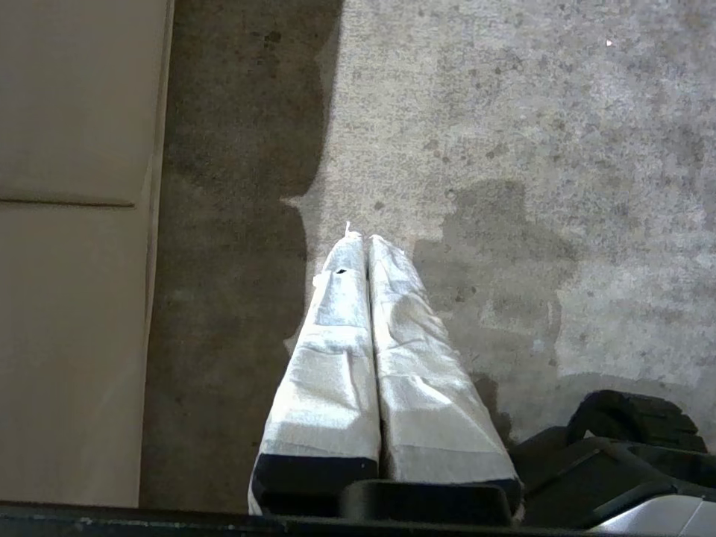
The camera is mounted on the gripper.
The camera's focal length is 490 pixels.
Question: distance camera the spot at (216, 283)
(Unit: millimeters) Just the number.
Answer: 526

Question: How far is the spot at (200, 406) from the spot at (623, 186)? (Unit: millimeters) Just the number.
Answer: 530

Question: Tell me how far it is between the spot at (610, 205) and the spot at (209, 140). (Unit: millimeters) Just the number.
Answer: 442

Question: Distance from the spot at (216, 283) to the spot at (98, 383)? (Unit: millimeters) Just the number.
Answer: 255

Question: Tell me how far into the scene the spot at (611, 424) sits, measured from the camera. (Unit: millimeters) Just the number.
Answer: 522

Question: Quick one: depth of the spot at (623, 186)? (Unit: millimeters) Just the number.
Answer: 550

